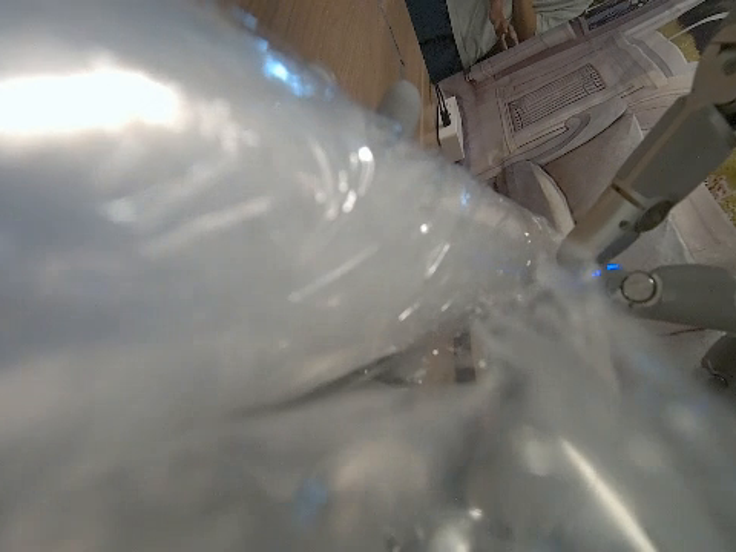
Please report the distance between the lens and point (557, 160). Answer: 0.643 metres
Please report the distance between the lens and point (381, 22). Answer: 0.547 metres
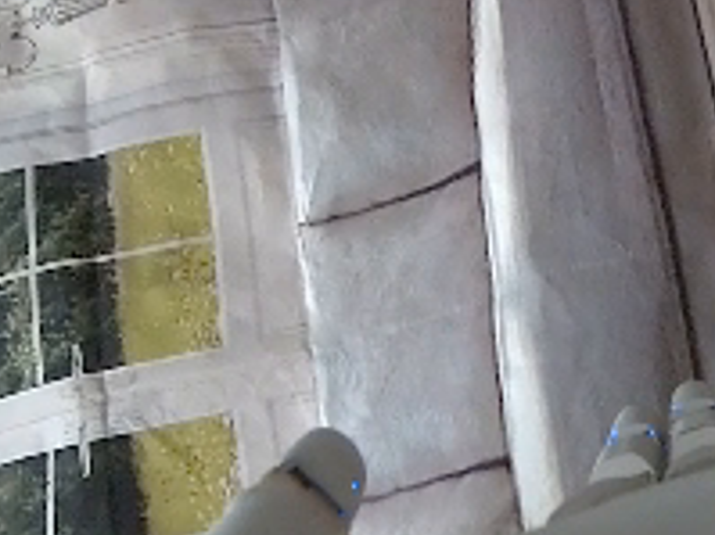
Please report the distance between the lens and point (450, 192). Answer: 0.564 metres
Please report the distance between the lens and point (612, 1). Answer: 0.516 metres
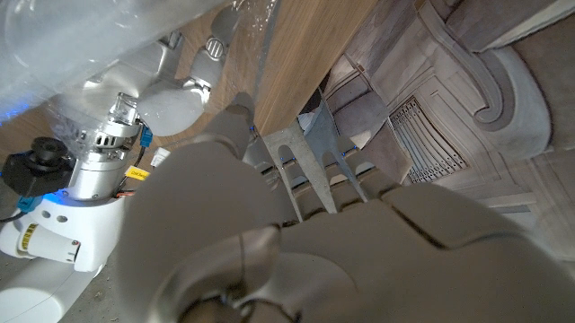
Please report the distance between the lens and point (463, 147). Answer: 0.418 metres
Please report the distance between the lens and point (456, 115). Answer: 0.401 metres
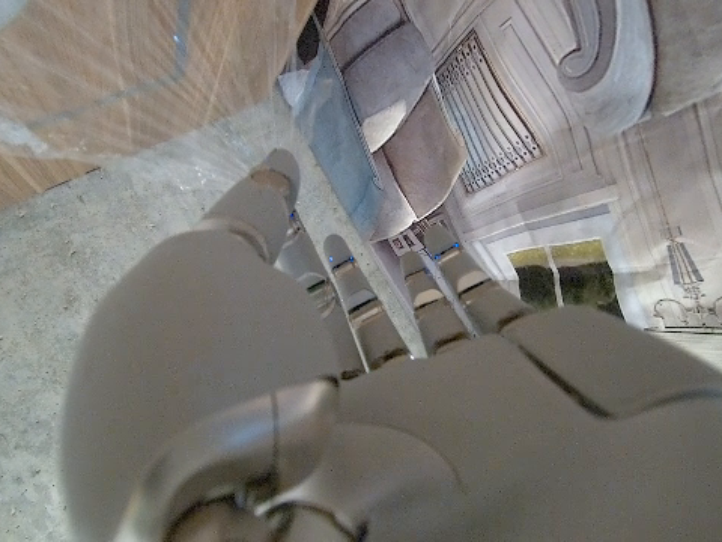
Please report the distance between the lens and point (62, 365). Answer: 0.585 metres
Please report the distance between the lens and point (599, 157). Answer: 0.436 metres
